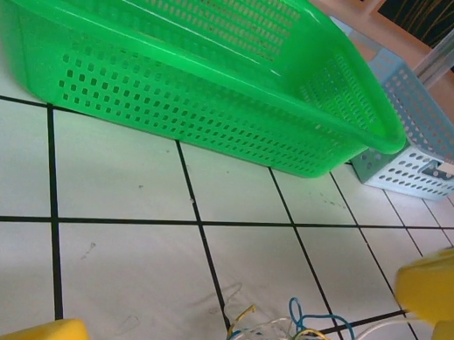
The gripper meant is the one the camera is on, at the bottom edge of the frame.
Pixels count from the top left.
To aim directly at the green basket at (153, 56), the end effector must shift, in its own camera frame, up.
Along the gripper's pointing direction, the blue basket at (436, 163) lies ahead of the fingertips by 0.34 metres.
Measured sideways from the fingers, the position of the green basket at (153, 56) is 0.06 metres to the left.
The left/right displacement of the blue basket at (436, 163) relative to the tool tip is 0.22 metres to the right.
Depth-wise, along the approach, the green basket at (153, 56) lies in front of the fingers by 0.15 metres.
